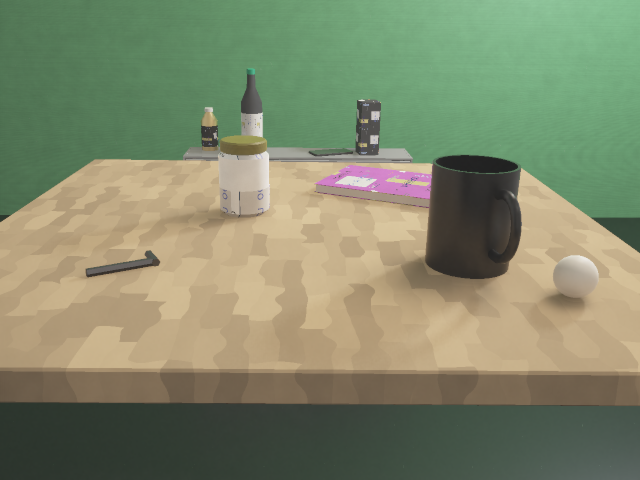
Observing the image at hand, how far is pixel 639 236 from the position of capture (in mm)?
3071

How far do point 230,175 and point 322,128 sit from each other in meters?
2.41

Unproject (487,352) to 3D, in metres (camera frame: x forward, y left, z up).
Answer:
(0.490, -0.131, -0.088)

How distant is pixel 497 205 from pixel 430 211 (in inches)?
2.78

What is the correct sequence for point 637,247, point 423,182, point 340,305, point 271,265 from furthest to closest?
point 637,247 > point 423,182 > point 271,265 > point 340,305

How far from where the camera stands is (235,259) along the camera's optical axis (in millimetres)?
667

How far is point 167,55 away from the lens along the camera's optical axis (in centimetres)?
299.3

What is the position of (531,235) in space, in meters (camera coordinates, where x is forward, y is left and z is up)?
(0.758, -0.256, 0.005)

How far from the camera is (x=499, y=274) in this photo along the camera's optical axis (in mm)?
636

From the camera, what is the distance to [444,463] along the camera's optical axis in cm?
148.0

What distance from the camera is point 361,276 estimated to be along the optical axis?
0.63 m

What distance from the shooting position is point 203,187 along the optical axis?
0.94 metres

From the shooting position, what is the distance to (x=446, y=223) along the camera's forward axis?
62.3 cm

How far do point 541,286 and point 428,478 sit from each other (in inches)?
37.71

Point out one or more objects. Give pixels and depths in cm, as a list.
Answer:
- jar (243,176): 78.2 cm
- book (378,185): 91.9 cm

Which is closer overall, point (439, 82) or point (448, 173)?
point (448, 173)

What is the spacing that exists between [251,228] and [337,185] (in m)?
0.20

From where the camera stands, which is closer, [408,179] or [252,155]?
[252,155]
